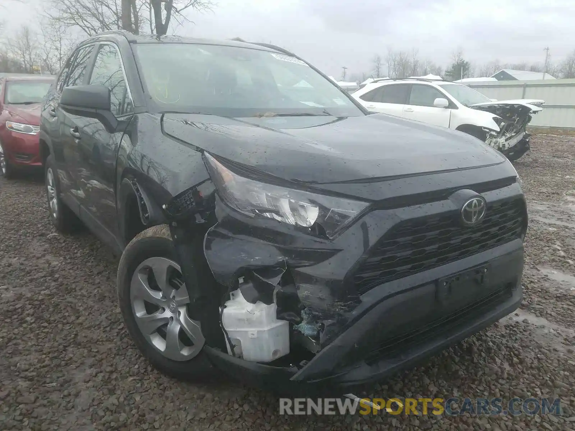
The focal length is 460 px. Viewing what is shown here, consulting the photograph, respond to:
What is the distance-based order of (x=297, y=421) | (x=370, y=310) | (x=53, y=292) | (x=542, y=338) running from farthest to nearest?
(x=53, y=292), (x=542, y=338), (x=297, y=421), (x=370, y=310)

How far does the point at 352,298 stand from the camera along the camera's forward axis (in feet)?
5.49

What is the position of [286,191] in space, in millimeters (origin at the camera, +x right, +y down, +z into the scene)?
(-2, -91, 1744)

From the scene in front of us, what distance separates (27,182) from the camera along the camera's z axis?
720 centimetres

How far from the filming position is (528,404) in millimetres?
2221

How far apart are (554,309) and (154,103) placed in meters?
2.98

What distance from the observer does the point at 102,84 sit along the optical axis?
10.5 ft

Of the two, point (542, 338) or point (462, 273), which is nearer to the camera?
point (462, 273)

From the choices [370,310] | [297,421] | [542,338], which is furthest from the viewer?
[542,338]

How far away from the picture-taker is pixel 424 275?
6.01ft

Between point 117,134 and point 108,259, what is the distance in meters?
1.67

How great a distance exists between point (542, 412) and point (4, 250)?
4.35m

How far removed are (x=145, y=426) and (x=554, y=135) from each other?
18779mm

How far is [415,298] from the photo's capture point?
179 cm

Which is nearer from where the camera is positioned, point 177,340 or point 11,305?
point 177,340

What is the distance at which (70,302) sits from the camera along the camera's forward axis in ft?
10.4

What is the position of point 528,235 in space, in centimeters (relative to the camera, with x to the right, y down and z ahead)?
(255, 21, 484)

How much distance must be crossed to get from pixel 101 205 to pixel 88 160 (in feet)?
1.18

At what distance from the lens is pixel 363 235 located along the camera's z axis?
168 cm

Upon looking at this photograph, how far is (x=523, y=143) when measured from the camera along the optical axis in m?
9.55

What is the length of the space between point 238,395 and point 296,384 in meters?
0.60

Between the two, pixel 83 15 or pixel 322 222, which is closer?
pixel 322 222

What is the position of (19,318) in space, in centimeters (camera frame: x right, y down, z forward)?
(-173, 66, 295)
